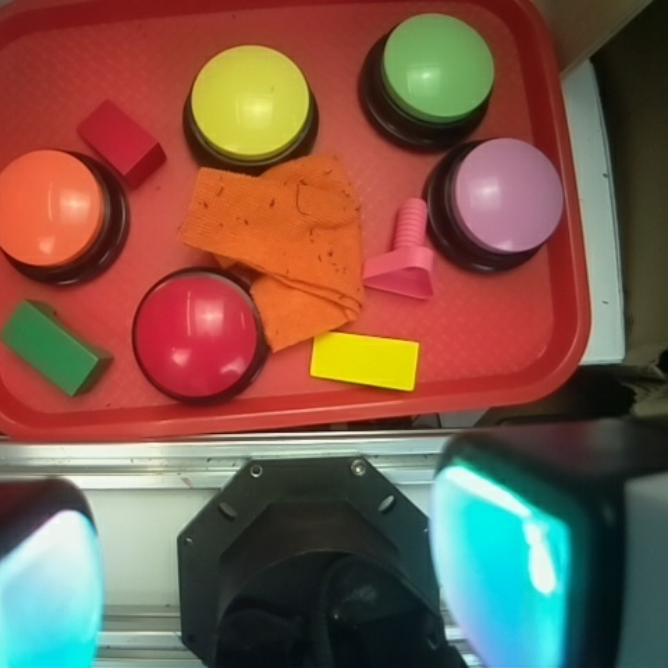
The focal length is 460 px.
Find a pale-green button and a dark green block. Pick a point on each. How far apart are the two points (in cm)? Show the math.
Pale-green button: at (436, 73), depth ≈ 27.3 cm
Dark green block: at (54, 347), depth ≈ 26.4 cm
Difference across the image ≈ 28.3 cm
Depth difference = 27.3 - 26.4 = 0.9 cm
Distance = sqrt(difference across the image^2 + depth difference^2) = sqrt(28.3^2 + 0.9^2) = 28.3 cm
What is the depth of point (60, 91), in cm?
30.0
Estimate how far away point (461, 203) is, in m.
0.273
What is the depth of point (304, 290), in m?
0.274
